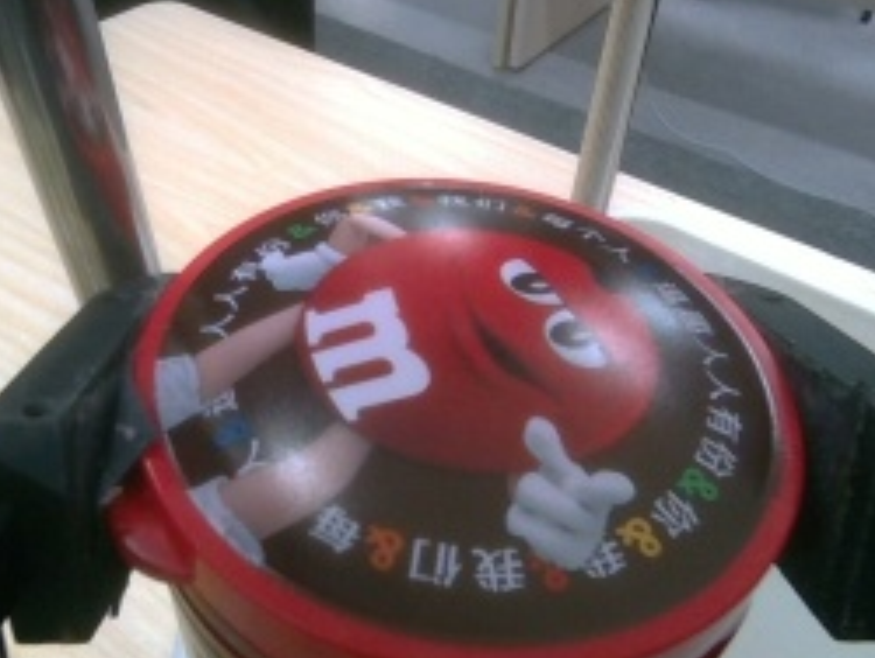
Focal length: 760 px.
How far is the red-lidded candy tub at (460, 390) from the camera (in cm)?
7.4
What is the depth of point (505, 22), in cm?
172.3
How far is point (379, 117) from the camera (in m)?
0.449
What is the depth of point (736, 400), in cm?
7.6
